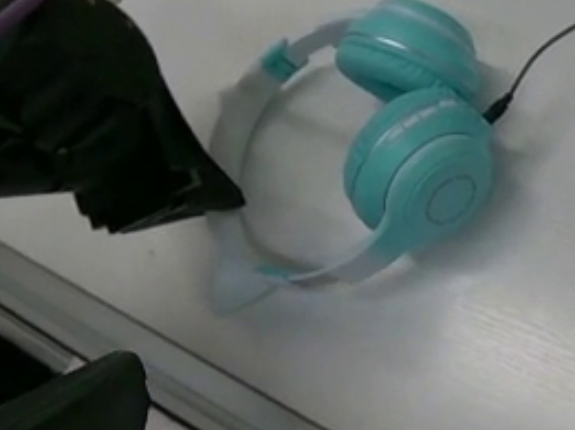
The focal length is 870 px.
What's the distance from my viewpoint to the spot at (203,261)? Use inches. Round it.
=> 24in
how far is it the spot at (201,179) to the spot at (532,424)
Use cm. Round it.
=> 23cm
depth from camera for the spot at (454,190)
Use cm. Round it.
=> 47cm
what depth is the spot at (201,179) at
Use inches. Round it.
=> 20in
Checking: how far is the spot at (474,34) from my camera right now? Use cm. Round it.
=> 56cm
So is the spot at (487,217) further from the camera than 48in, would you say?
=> No
